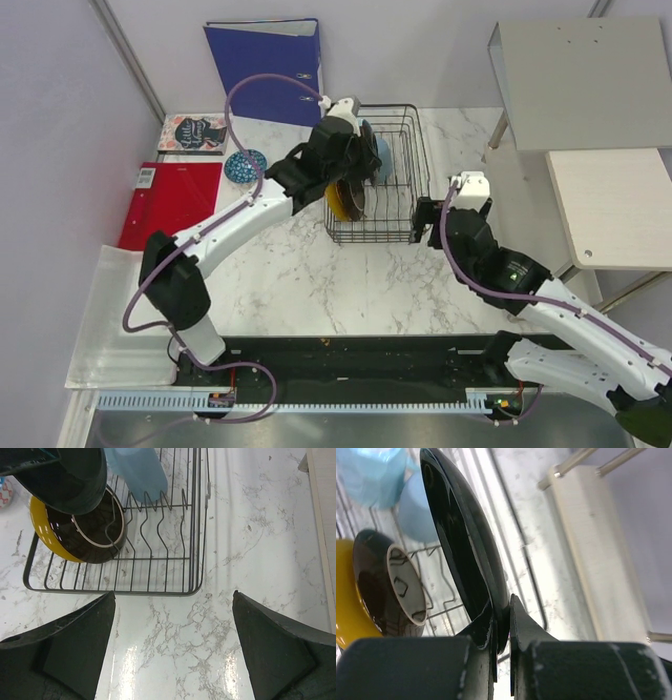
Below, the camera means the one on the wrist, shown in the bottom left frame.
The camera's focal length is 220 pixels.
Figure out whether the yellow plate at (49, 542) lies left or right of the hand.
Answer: left
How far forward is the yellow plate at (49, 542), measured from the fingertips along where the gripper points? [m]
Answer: 0.16
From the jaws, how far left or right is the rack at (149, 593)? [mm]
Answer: left by 42
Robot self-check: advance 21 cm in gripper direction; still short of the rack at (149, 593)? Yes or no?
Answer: no
